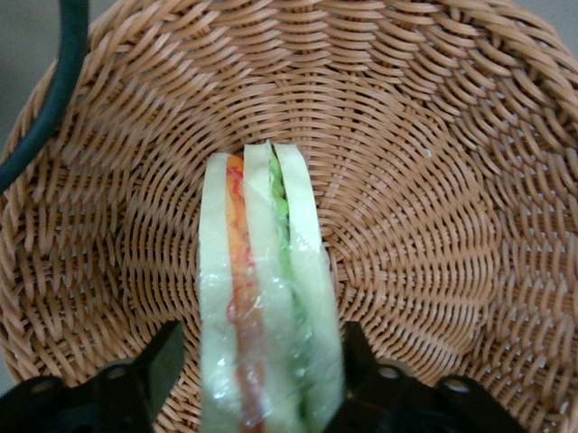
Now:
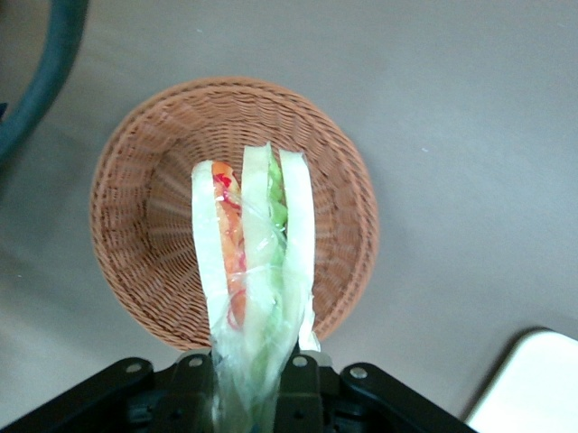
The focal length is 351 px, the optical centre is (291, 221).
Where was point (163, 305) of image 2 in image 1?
hidden
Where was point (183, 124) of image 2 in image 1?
[241, 56]
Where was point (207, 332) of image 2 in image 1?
out of view
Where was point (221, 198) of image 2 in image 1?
moved
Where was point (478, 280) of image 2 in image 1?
out of view
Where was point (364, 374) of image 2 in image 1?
on the gripper
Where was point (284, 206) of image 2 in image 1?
moved
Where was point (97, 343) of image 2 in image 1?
out of view
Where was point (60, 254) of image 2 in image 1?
out of view
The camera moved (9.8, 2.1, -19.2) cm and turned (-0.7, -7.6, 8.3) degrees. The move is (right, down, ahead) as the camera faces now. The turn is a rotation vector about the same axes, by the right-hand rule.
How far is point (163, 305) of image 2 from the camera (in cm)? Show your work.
Same point in image 1: hidden, so can't triangulate
Depth by eye ≈ 39.5 cm
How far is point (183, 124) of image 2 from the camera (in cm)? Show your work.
Same point in image 1: (241, 56)
Lens distortion: small
Corrected for the turn = (241, 56) rotated by (0.7, 7.6, -8.3) degrees = (264, 59)
Disparity in x = 264 − 183 = 81 px
Pixels from centre = 264 − 291 = -27 px
Depth = (focal length × move right − pixels from centre × move ahead) ÷ disparity = (351 × 9.8 − (-27) × (-19.2)) ÷ 81 = (3439.8 − 518.4) ÷ 81 = 2921.4 ÷ 81 = 36.1 cm
